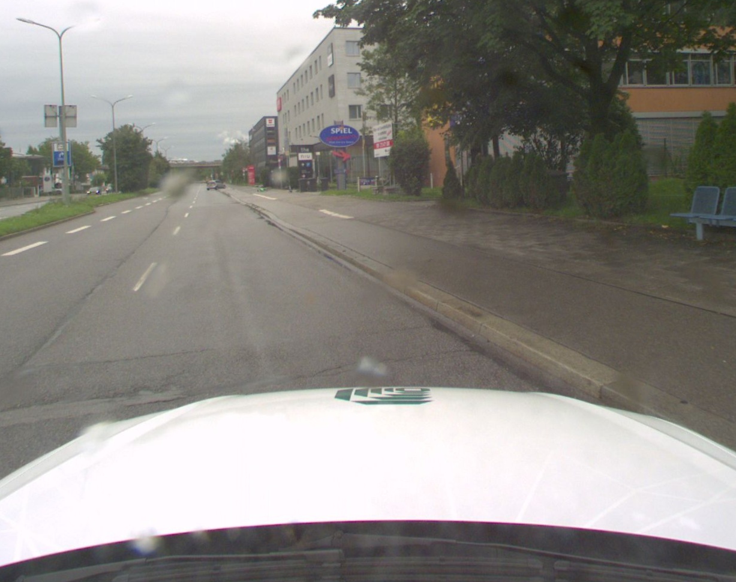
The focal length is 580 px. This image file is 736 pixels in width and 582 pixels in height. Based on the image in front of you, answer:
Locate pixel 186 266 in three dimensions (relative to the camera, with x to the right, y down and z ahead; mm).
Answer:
(-3234, -458, 10570)

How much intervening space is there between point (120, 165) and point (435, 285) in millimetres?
66655

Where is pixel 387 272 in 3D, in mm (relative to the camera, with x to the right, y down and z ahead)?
(284, -283, 8624)

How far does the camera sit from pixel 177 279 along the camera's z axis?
927 centimetres

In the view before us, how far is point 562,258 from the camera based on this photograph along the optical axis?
27.8 feet

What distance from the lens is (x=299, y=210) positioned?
2395 centimetres

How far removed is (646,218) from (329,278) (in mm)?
5805

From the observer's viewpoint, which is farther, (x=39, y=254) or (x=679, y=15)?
(x=39, y=254)

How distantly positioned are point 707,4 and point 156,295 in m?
8.52

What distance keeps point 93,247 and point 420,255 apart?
8917 mm

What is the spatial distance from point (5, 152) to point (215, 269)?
7841cm

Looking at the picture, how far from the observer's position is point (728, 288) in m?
6.03

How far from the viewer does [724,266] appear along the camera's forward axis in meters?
7.00

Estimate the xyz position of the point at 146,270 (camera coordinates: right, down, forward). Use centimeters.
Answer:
(-379, -37, 1015)

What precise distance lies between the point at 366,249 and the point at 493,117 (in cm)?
843

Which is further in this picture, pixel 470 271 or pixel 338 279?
pixel 338 279

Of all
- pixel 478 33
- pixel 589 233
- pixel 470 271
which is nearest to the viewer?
pixel 470 271

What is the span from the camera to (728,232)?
853 cm

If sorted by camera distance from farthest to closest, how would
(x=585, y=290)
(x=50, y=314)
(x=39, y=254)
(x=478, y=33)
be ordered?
(x=39, y=254)
(x=478, y=33)
(x=50, y=314)
(x=585, y=290)

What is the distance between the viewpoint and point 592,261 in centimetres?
794

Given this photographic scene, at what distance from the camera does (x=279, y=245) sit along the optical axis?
1353cm

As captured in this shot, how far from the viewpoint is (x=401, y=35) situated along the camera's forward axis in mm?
11646

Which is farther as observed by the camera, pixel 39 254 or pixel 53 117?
pixel 53 117
